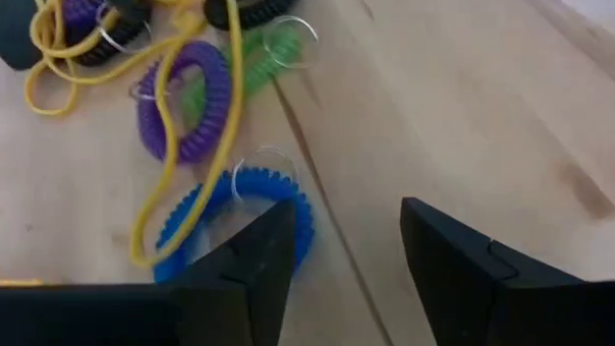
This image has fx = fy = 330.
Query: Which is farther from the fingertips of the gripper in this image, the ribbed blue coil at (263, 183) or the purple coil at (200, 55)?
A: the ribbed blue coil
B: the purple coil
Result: B: the purple coil
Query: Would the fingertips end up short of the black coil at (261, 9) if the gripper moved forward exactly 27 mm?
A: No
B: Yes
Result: B: Yes
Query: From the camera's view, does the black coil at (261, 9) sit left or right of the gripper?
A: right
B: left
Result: B: left
